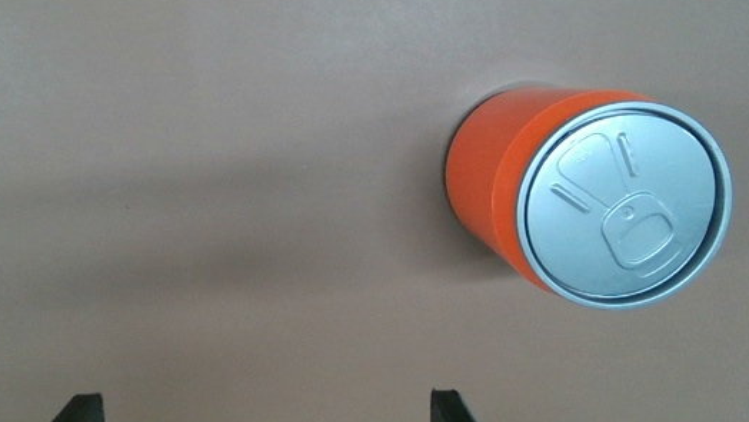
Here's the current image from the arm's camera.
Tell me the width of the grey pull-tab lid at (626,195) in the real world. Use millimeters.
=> 163 millimeters
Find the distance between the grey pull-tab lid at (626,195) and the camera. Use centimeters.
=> 42.3 centimeters
